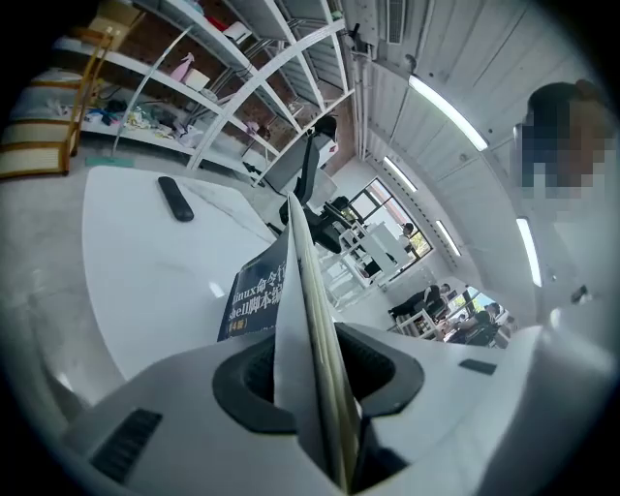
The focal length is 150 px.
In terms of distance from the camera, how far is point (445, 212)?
2635 mm

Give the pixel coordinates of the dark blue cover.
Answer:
[251,290]

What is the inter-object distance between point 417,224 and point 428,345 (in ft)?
17.081

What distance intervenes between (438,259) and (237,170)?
5667 mm

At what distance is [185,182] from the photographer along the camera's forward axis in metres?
0.314

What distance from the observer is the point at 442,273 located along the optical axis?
3891 millimetres

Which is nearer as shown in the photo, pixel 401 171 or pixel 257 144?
pixel 257 144

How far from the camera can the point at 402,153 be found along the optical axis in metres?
2.718

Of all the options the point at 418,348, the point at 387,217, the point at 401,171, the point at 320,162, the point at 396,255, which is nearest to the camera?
the point at 418,348

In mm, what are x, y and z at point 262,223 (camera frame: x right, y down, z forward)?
(-185, -100, 519)

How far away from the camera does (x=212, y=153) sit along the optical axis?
1.143m

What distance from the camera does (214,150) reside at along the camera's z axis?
1.228 m

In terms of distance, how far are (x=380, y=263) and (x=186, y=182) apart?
117.2 cm

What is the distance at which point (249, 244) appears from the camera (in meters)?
0.385

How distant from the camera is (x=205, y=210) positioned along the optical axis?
324mm

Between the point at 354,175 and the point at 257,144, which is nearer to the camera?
the point at 257,144

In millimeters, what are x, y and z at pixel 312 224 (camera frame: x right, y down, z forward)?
(2, -197, 1084)

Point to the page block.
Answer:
(302,290)

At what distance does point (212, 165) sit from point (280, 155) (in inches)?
34.10
